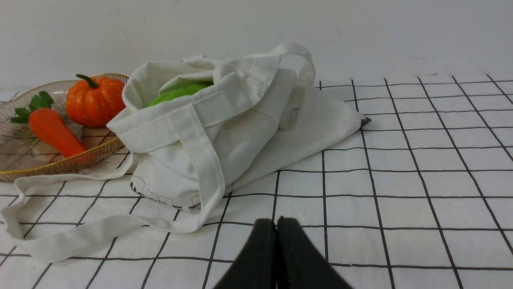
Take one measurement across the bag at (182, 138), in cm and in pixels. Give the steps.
Actual size ~ 37.2 cm
Edges: (15, 243), (311, 59)
Size in pixels = sqrt((311 - 15)**2 + (243 - 59)**2) = 349 px
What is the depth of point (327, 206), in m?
0.348
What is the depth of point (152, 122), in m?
0.334
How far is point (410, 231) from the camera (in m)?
0.316
